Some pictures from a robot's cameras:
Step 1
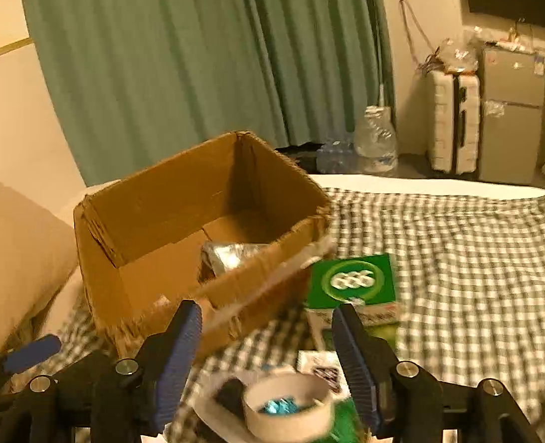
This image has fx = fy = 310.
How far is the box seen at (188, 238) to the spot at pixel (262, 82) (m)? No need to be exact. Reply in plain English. Straight line: 1.9 m.
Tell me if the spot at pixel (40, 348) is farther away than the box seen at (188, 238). no
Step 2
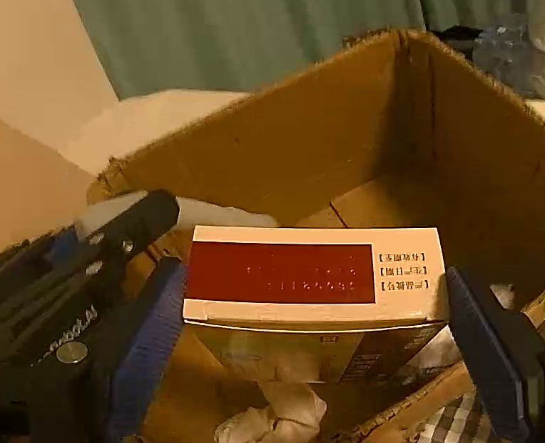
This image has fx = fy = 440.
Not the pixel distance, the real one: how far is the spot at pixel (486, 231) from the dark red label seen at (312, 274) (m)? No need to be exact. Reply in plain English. About 0.3 m, straight-line.
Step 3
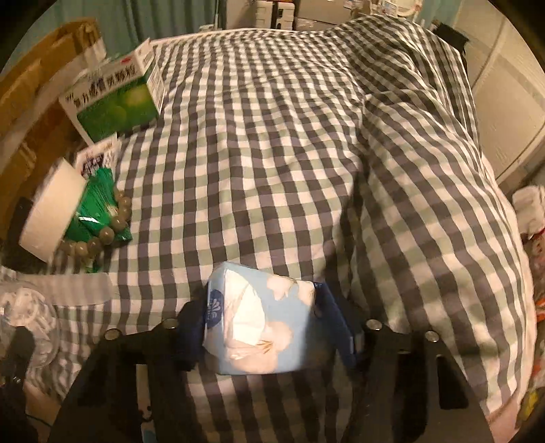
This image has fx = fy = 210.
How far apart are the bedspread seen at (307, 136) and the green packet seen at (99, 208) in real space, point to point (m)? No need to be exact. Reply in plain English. Roughly 0.2 m in a straight line.
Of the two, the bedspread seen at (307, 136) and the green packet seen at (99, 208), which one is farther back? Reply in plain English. The farther one is the bedspread.
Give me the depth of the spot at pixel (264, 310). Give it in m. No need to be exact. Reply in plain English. I'd estimate 0.1 m.
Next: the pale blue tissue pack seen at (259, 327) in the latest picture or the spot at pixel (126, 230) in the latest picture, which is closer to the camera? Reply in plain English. It's the pale blue tissue pack seen at (259, 327) in the latest picture.
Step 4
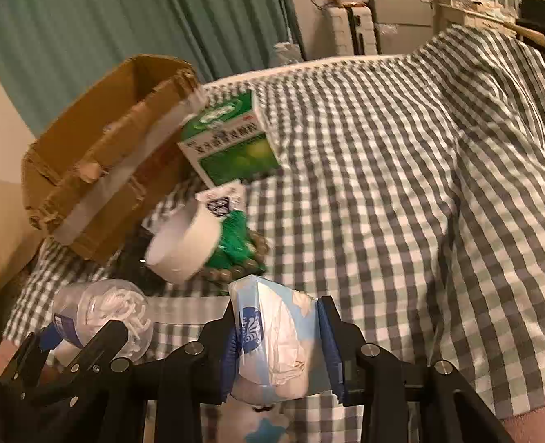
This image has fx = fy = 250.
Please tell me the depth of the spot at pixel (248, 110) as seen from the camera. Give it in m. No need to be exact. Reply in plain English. It's roughly 0.2 m from the lens.
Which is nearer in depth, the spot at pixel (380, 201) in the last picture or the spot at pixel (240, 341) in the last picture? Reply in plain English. That would be the spot at pixel (240, 341) in the last picture.
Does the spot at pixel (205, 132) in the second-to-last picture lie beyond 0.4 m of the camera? no
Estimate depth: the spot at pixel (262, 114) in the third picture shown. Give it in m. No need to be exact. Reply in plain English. Somewhere near 0.2 m.
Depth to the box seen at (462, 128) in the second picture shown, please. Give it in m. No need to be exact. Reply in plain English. Roughly 0.3 m from the viewpoint.
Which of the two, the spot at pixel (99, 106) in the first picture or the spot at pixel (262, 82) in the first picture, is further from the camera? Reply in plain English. The spot at pixel (262, 82) in the first picture.
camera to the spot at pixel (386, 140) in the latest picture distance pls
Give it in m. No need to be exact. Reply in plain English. Around 0.3 m.
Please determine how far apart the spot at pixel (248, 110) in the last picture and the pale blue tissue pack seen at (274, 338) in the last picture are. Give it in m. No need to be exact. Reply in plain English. About 0.2 m apart.
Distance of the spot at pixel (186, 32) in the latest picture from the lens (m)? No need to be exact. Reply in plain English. The depth is 1.6 m.
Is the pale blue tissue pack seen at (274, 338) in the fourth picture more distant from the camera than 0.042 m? yes
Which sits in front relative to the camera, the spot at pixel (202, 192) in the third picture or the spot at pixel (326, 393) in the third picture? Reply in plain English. It looks like the spot at pixel (326, 393) in the third picture is nearer.
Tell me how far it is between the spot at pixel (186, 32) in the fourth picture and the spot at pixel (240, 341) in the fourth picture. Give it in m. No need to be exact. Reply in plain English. Somewhere around 2.3 m.
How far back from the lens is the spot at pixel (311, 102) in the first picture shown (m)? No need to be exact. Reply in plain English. About 2.1 m.
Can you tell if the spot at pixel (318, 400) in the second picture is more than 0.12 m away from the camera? yes
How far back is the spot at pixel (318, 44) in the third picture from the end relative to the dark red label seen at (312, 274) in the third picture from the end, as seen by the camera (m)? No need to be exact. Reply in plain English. Estimated 1.3 m.
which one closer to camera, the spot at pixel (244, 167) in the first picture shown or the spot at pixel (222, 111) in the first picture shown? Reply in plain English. Pretty sure it's the spot at pixel (244, 167) in the first picture shown.
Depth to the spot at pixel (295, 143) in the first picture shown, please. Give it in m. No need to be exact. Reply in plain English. 2.3 m from the camera.
